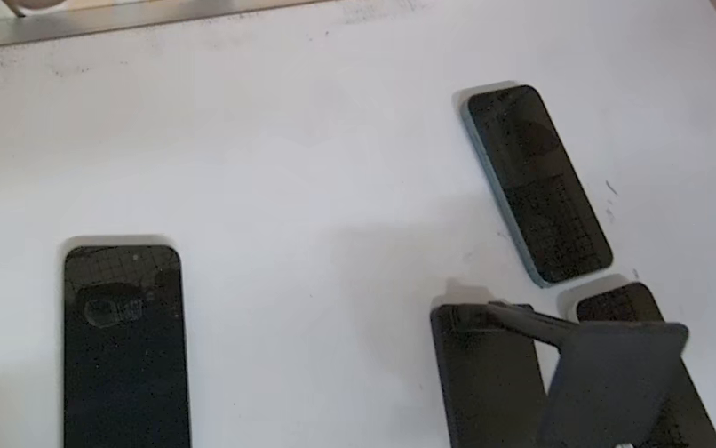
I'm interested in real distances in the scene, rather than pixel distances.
point-to-point distance point (404, 54)–point (542, 353) ... 23.2 centimeters
camera range to point (702, 396) ... 48.4 centimeters
lens-to-point (403, 120) distance ... 47.0 centimeters
camera range to point (559, 188) ... 49.3 centimeters
point (404, 54) camera range ... 49.6 centimeters
measured depth of point (541, 355) ... 43.7 centimeters
point (505, 242) depth ... 46.6 centimeters
